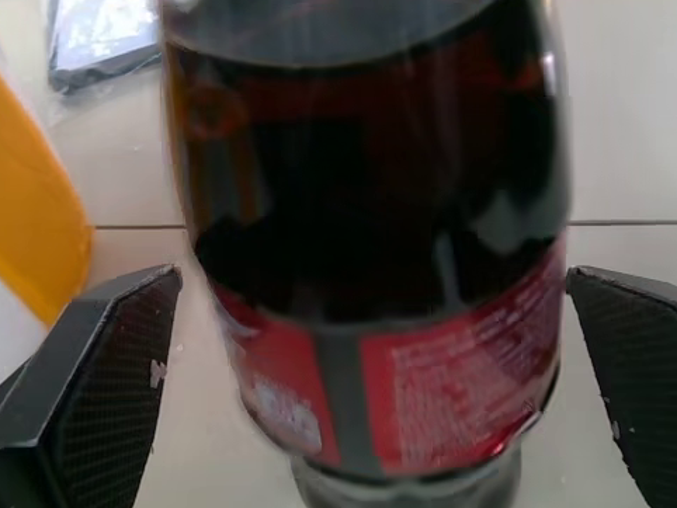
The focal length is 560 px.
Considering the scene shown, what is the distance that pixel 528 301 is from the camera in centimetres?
7.8

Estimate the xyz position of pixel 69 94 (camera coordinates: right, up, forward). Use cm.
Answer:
(-14.0, 8.4, 27.8)

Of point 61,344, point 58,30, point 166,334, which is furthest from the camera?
point 58,30

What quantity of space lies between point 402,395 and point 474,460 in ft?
0.072

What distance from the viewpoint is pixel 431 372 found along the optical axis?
6.9 cm

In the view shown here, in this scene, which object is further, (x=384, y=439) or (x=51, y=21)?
(x=51, y=21)

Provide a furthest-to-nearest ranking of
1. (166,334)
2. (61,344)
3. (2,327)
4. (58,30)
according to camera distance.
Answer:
(58,30)
(2,327)
(166,334)
(61,344)

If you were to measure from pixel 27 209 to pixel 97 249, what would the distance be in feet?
0.116

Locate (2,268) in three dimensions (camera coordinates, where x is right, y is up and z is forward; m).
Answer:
(-0.098, -0.004, 0.154)

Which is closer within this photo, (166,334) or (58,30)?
(166,334)

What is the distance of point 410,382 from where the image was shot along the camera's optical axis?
6.9 cm

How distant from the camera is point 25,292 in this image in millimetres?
164

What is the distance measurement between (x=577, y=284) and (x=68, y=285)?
0.160 m

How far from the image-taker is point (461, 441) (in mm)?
79

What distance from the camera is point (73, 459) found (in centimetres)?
5.9

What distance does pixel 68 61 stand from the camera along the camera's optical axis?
0.925ft

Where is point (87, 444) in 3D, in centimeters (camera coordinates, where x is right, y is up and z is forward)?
(-2.9, -2.2, 6.2)

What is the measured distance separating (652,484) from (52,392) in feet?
0.257

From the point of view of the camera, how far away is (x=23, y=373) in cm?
6.1

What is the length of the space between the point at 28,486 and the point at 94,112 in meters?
0.245

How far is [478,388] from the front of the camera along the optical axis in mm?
76

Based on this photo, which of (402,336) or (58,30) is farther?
(58,30)

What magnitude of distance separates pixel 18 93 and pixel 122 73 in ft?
0.422
